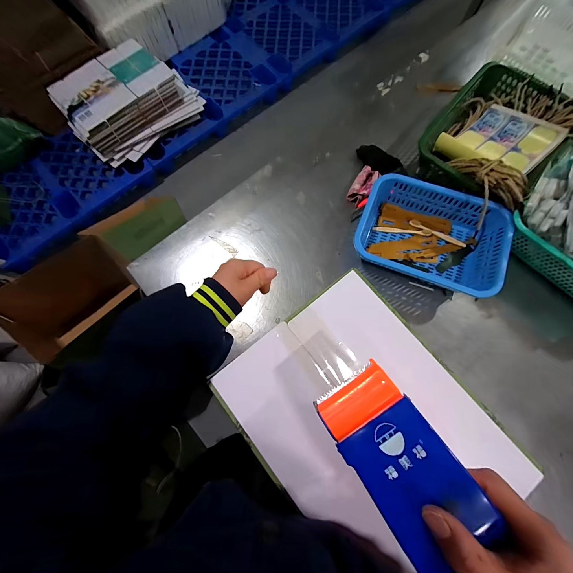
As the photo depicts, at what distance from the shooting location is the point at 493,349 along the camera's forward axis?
22.32 inches

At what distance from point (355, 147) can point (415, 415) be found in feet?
2.35

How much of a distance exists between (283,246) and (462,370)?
0.50m

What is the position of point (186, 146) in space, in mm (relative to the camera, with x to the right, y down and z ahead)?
(-627, -884, 1569)

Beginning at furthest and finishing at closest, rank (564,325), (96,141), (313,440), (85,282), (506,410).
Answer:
(96,141)
(85,282)
(564,325)
(506,410)
(313,440)

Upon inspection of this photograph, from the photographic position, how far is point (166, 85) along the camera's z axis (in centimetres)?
134.4

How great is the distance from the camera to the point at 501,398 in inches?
21.43

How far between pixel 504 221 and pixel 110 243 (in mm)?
1096

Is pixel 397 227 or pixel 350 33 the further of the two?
pixel 350 33

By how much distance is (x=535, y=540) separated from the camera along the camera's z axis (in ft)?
0.53

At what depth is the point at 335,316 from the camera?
0.32m

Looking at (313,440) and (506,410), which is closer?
(313,440)

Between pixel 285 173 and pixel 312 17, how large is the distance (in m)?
1.78

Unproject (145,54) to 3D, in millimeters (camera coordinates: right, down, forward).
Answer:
(-791, -1299, 1397)

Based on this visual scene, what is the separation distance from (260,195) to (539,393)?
31.30 inches

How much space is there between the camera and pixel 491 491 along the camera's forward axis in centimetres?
18.4

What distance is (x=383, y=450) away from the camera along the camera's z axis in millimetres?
200

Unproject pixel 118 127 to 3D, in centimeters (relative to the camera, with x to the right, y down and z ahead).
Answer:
(-90.6, -85.7, 134.2)

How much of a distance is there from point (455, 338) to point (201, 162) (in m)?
1.75

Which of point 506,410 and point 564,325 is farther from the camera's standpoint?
point 564,325

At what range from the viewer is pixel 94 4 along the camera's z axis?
1261 mm

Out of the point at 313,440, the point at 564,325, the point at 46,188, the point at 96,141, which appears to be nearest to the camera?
the point at 313,440

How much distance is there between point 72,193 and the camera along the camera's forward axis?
1481mm
